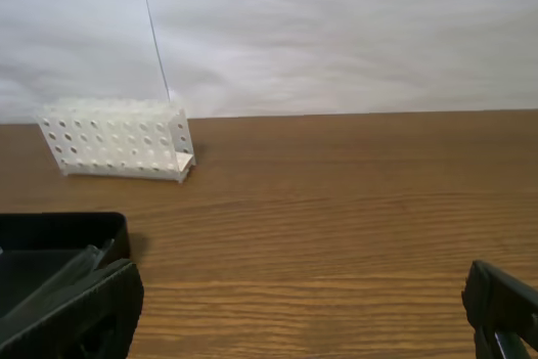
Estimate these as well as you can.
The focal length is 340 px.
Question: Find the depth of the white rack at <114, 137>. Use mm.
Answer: It's roughly 434 millimeters from the lens.

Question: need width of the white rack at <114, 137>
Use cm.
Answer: Just about 10.5 centimeters.

